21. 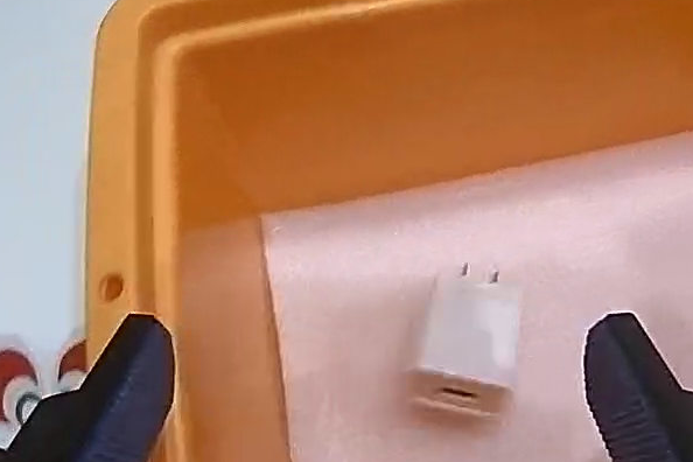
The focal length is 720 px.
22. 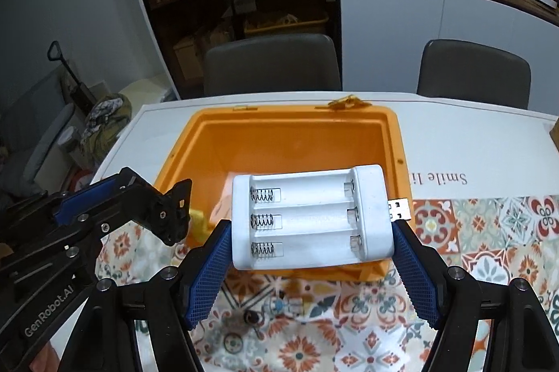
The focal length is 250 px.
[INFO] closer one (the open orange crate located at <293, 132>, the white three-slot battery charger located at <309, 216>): The white three-slot battery charger
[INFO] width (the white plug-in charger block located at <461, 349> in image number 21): 3.6 centimeters
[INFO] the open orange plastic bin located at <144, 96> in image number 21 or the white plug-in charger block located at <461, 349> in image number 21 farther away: The white plug-in charger block
